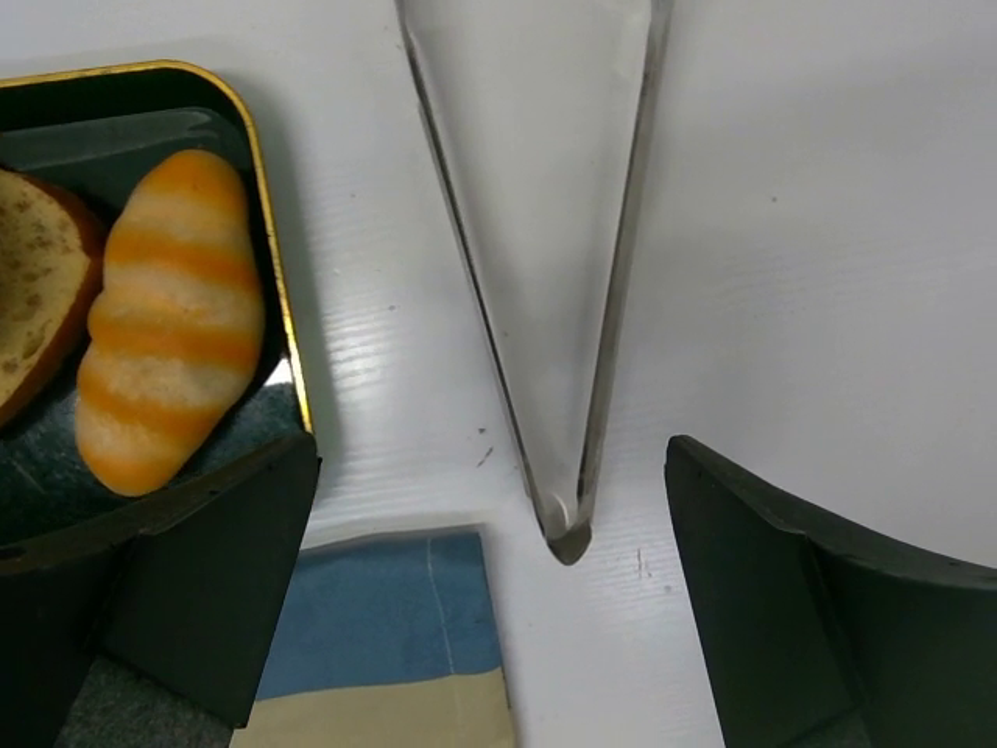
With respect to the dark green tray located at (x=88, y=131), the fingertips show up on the right side of the frame.
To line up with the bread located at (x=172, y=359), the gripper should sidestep left.
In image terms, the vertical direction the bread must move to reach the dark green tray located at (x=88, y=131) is up.
